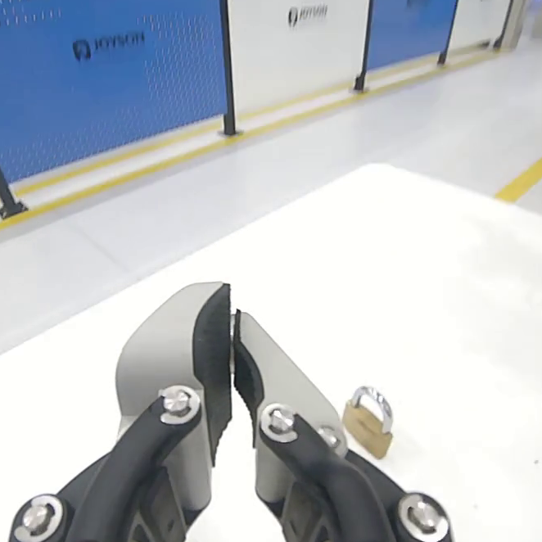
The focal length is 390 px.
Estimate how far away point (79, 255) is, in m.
1.64
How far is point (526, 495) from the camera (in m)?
0.29
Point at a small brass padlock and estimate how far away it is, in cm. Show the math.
Position in the image: (372, 431)
Endpoints: (351, 399), (392, 440)
Apparent span = √((392 - 351)² + (440 - 399)²) = 58 px
Actual span ≈ 4.3 cm
Distance = focal length × actual span / apparent span = 390 × 4.3 / 58 = 28.9 cm
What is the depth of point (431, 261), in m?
0.51
